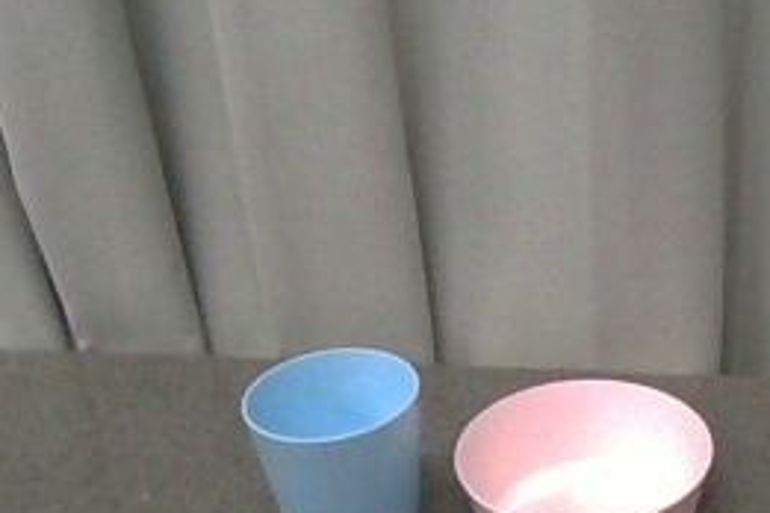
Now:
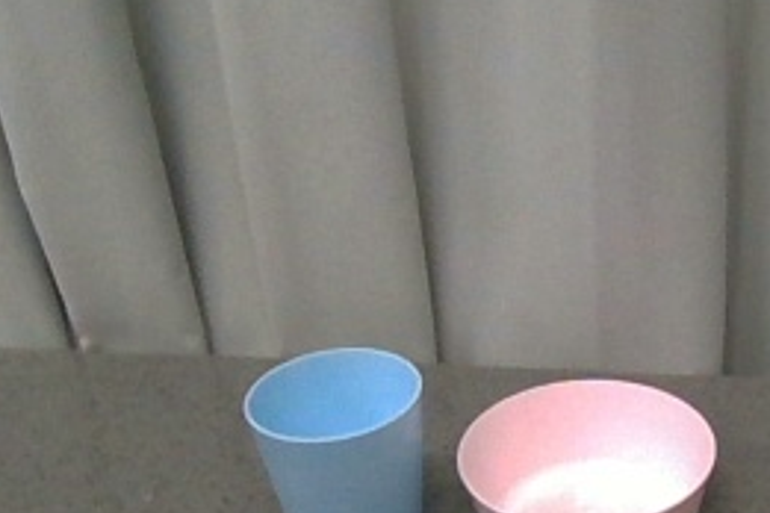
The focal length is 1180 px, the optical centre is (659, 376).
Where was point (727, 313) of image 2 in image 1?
[724, 314]
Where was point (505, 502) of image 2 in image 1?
[503, 502]
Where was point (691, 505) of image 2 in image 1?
[688, 505]
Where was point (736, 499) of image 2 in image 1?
[732, 499]
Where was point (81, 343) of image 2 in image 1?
[79, 344]
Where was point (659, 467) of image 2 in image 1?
[656, 466]
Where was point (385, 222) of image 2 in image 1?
[382, 223]
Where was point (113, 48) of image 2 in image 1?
[110, 49]
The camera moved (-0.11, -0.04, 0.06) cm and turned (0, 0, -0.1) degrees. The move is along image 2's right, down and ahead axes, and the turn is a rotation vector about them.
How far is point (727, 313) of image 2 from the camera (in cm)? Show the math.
Match in image 1: (724, 314)
Lens distortion: small
With the camera's turn undone = (724, 314) rotated by (0, 0, 0.1) degrees = (724, 314)
Parallax in x = 724 - 727 = -3 px, too small to triangulate
Depth by eye ≈ 69.6 cm
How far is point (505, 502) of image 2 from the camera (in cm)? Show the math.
Match in image 1: (503, 502)
Lens distortion: small
With the camera's turn undone = (503, 502) rotated by (0, 0, 0.1) degrees = (503, 502)
Parallax in x = 503 - 505 = -2 px, too small to triangulate
Depth by eye ≈ 56.0 cm
